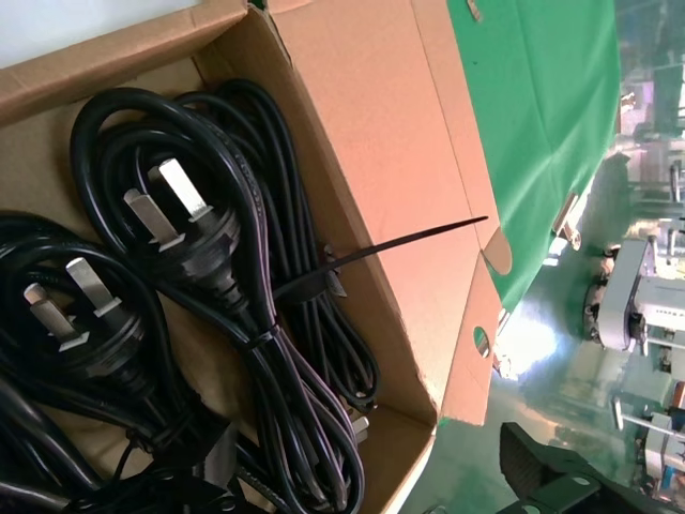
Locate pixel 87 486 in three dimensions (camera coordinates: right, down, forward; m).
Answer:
(-0.098, 0.086, 0.158)

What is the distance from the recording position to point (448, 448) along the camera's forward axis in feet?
6.74

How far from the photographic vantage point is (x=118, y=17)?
0.16 m

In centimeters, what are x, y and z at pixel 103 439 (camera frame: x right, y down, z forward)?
(-10.2, 7.6, 17.5)

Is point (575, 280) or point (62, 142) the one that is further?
point (575, 280)

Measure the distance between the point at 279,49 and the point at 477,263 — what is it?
260 mm

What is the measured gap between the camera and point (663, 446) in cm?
456.1

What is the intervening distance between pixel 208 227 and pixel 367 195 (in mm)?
88

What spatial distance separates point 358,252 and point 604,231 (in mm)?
3809

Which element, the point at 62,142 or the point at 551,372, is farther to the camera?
the point at 551,372

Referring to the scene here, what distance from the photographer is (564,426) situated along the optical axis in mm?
3224

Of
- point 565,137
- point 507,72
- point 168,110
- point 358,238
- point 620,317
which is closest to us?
point 168,110

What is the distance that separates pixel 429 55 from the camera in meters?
0.30

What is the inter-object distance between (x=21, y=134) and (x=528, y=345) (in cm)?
282.9

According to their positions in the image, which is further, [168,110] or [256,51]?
[256,51]

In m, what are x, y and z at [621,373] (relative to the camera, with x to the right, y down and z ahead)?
(2.706, 1.111, 4.061)

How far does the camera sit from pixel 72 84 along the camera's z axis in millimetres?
120

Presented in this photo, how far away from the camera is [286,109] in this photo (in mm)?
173

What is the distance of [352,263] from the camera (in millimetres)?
209

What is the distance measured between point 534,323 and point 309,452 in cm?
278.5

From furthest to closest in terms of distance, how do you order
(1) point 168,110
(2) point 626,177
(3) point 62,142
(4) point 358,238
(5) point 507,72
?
1. (2) point 626,177
2. (5) point 507,72
3. (4) point 358,238
4. (3) point 62,142
5. (1) point 168,110

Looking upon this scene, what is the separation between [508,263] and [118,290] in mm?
368

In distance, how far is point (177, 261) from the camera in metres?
0.13
